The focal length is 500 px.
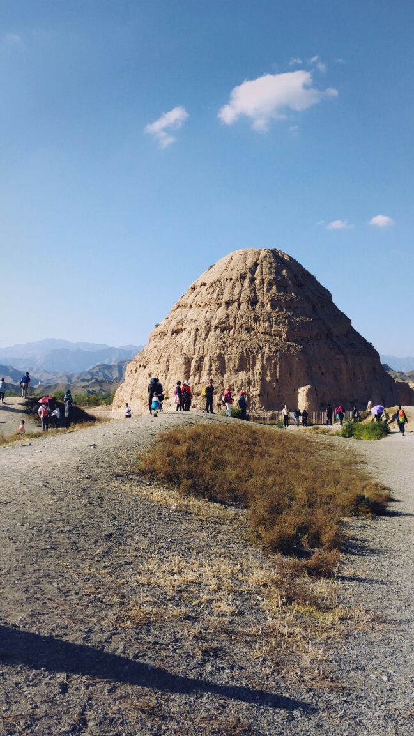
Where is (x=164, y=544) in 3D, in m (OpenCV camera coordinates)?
(-0.61, 2.51, 7.06)

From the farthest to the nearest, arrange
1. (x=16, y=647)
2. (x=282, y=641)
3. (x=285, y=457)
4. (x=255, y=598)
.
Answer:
1. (x=285, y=457)
2. (x=255, y=598)
3. (x=282, y=641)
4. (x=16, y=647)

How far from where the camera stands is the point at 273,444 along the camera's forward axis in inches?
623

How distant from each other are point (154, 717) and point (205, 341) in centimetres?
3075

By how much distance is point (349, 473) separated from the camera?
13.5m

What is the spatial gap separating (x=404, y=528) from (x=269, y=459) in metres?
4.50

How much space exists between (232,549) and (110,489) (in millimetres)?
2651

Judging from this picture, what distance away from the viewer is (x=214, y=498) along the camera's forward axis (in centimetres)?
964

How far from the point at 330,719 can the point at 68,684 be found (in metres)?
2.03

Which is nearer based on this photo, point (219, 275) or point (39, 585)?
point (39, 585)

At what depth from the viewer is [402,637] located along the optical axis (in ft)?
16.9

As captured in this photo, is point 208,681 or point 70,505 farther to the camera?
point 70,505

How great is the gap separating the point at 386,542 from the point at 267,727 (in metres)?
5.54

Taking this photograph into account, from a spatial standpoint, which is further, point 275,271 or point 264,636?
point 275,271

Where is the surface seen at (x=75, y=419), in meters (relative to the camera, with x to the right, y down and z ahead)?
(-8.80, 3.43, 33.03)

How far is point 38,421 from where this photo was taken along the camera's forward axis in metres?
29.9

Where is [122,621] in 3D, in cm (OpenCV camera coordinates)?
(-81, 244, 477)

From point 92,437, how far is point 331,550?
7427 mm

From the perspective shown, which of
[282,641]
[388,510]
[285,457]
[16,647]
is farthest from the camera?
[285,457]

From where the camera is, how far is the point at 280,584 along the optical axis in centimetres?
622

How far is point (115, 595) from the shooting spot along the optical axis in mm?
5242

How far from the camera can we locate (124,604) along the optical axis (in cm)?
512

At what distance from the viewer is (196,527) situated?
7.96 metres
